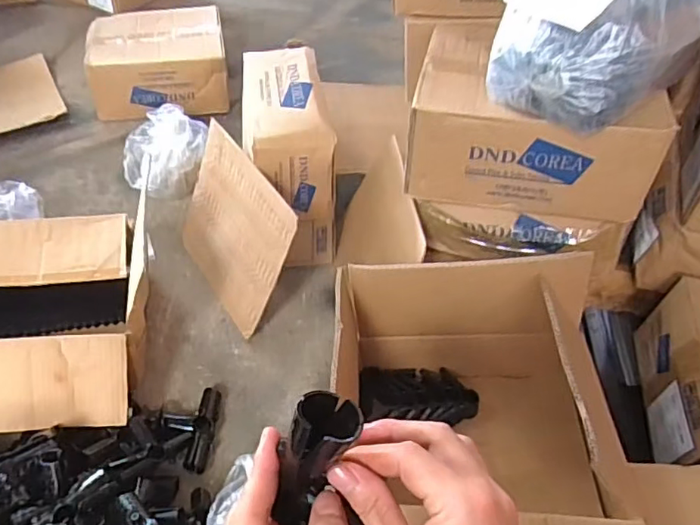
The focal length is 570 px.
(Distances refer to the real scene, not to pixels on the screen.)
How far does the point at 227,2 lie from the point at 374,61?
0.698 meters

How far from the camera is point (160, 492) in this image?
76.4cm

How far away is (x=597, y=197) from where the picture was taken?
2.687ft

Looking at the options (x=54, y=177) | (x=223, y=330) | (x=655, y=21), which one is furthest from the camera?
(x=54, y=177)

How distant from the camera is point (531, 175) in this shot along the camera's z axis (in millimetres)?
814

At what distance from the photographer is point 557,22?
71.2cm

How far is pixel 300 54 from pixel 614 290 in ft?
2.318

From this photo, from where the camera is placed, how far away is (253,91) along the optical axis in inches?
41.89

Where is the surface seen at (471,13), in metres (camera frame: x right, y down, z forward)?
(0.190, -0.391, 0.994)

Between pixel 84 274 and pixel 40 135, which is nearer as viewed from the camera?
pixel 84 274

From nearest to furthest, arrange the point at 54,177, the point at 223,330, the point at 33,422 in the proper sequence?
the point at 33,422 → the point at 223,330 → the point at 54,177

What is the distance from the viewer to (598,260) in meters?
0.914

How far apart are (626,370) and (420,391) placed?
0.357m

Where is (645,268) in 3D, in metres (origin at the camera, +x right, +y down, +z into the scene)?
(0.452, 0.015, 0.919)

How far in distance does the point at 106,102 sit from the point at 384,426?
1347mm

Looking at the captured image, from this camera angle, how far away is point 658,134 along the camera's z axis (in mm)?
739

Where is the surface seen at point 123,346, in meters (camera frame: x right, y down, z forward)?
(-0.331, 0.124, 0.807)

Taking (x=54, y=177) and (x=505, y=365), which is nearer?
(x=505, y=365)

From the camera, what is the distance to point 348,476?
0.291m

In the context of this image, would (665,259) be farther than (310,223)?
No

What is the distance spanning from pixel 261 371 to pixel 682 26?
28.75 inches

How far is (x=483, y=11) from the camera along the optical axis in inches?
38.78

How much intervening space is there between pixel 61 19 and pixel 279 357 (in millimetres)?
1421
